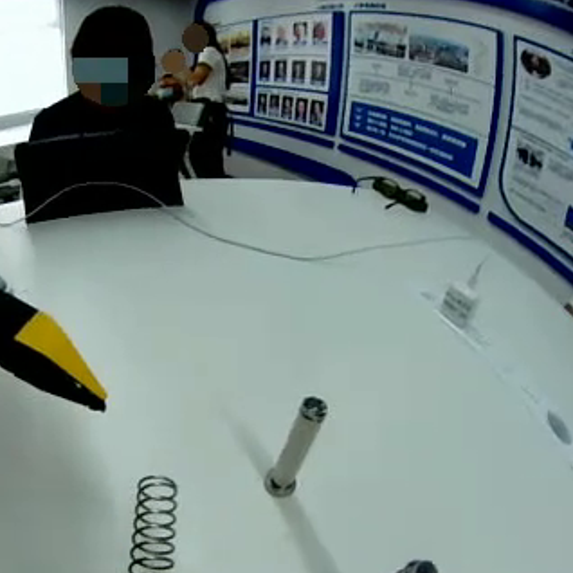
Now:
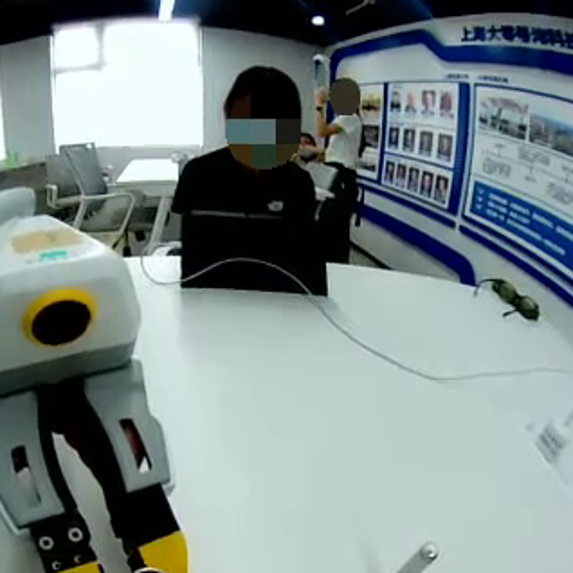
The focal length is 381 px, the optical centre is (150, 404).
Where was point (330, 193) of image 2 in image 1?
[198, 128]
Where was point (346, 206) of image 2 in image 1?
[216, 139]
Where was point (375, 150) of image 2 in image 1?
[246, 84]
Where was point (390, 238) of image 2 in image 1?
[265, 165]
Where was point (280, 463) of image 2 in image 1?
[128, 360]
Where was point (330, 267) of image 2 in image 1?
[186, 180]
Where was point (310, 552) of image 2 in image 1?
[175, 446]
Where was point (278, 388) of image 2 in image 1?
[125, 290]
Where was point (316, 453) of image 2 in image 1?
[171, 343]
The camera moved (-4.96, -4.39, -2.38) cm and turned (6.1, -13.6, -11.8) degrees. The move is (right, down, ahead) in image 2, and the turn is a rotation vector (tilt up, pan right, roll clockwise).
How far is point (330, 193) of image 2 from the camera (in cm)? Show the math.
In image 1: (198, 128)
Lens distortion: too large to triangulate
Estimated depth ≈ 173.2 cm
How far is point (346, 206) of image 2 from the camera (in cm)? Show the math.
In image 1: (216, 139)
Lens distortion: too large to triangulate
Estimated depth ≈ 186.3 cm
